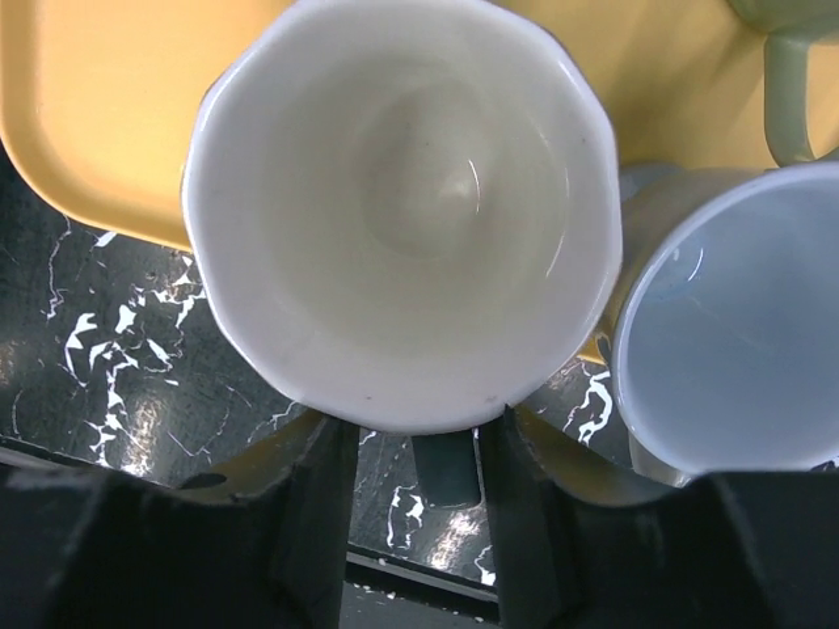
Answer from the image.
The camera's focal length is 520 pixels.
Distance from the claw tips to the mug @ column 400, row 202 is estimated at 57 millimetres.
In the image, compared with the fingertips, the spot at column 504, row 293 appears higher.
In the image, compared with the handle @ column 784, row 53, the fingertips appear lower.
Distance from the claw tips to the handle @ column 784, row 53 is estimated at 164 millimetres.
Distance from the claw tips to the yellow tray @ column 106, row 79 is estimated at 161 millimetres.
